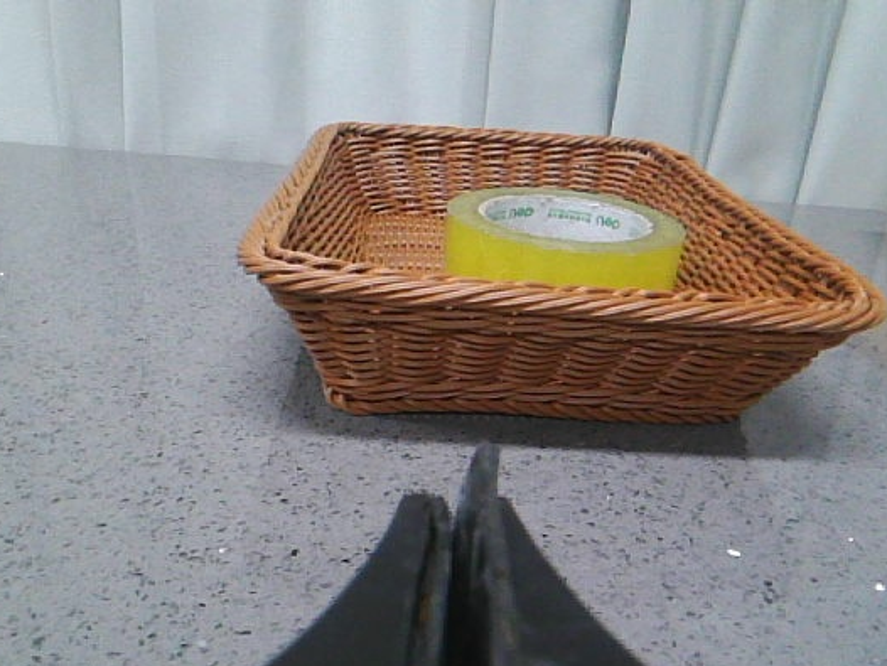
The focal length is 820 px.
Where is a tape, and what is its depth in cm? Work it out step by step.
Location: (508, 235)
Opposite edges: (445, 228), (682, 245)
Size in the image = √((682 − 445)² + (245 − 228)²) = 238 px
Actual size ≈ 10.4 cm
Distance from the camera = focal length × actual size / size in the image = 820 × 10.4 / 238 = 35.8 cm
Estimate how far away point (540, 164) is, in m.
0.58
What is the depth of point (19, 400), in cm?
31.7
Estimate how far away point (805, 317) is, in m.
0.29
